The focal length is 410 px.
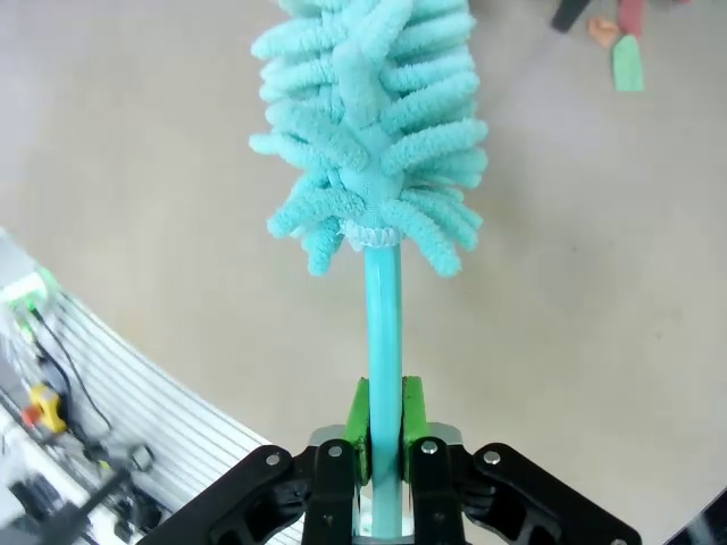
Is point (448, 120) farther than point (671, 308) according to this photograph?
No

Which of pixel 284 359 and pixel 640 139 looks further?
pixel 284 359

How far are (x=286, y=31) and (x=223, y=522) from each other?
126 millimetres

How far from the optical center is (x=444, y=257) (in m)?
0.105

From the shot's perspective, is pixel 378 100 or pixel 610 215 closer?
pixel 378 100

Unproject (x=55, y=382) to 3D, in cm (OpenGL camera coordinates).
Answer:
(-60.1, -19.3, -62.8)

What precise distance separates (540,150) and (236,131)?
20.4cm

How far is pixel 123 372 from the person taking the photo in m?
0.571

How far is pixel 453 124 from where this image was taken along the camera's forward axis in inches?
3.73

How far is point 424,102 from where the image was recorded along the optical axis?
0.093 m

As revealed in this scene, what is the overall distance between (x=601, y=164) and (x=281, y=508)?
9.79 inches

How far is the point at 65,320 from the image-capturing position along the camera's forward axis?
0.580 m

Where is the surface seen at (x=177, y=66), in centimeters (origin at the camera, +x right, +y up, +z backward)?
(-14.2, 16.7, -26.3)

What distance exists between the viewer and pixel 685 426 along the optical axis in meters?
0.249

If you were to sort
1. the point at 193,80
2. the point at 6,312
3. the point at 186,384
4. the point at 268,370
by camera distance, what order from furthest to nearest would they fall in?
the point at 6,312 > the point at 186,384 > the point at 268,370 > the point at 193,80

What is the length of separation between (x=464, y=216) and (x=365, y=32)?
0.055 meters

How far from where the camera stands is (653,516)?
279mm

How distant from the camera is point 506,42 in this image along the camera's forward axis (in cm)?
21.0

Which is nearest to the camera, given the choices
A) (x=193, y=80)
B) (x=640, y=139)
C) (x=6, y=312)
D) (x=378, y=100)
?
(x=378, y=100)

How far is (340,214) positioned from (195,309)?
259 mm

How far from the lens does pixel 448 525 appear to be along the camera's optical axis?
0.239ft

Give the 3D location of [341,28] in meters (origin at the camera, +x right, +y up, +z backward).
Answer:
(-0.005, 0.066, -0.092)

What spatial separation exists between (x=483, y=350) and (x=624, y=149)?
0.542 ft
